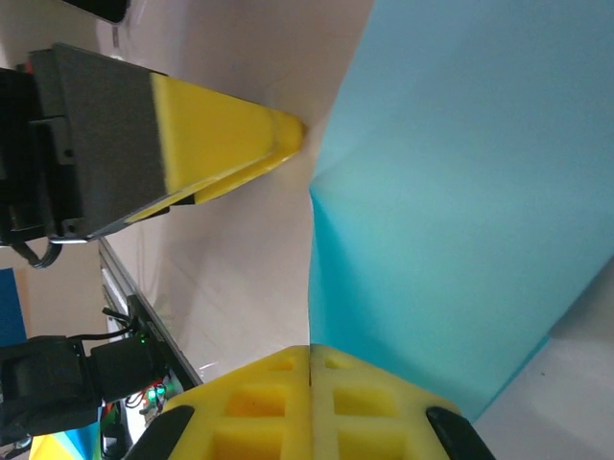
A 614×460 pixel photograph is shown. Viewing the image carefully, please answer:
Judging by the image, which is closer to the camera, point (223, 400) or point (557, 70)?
point (223, 400)

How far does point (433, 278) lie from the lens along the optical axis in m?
0.129

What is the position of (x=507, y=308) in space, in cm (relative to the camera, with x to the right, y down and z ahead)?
(6.0, 2.3, 11.1)

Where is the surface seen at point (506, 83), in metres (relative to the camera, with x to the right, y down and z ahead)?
(0.055, -0.040, 0.102)

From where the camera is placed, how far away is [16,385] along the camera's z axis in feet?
1.078

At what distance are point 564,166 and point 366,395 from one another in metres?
0.075

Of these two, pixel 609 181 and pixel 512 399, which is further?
pixel 512 399

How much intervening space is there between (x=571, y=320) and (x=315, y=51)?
13.4 cm

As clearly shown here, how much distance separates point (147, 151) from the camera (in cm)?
11.3

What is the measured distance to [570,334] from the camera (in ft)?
0.324

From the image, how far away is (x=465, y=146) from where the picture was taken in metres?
0.113

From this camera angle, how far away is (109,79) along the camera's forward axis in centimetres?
11.1

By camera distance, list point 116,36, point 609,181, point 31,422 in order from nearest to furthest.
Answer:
point 609,181 < point 31,422 < point 116,36

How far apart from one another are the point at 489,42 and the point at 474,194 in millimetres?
42

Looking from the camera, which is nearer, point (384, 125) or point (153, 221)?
point (384, 125)

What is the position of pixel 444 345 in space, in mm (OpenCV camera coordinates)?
(48, 40, 129)

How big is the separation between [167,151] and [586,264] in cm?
11.8

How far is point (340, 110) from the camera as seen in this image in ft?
0.500

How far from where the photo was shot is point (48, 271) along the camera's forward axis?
2.038 feet

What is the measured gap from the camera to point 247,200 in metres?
0.224

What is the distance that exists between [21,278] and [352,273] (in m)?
0.647

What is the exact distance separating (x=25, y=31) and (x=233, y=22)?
0.458 metres

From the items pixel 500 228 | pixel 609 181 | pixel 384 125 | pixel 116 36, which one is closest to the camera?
pixel 609 181
